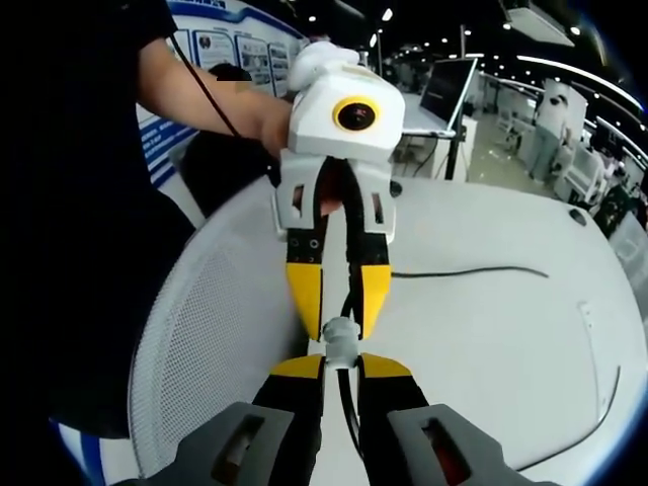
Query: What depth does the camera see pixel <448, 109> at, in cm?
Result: 43.0 cm
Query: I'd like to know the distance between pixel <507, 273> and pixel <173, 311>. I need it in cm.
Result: 52.4 cm
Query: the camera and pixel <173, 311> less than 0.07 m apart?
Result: No
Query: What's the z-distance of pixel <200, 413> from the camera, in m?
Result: 0.143 m
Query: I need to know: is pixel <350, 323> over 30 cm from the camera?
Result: No
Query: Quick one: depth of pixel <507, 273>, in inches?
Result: 12.3 in
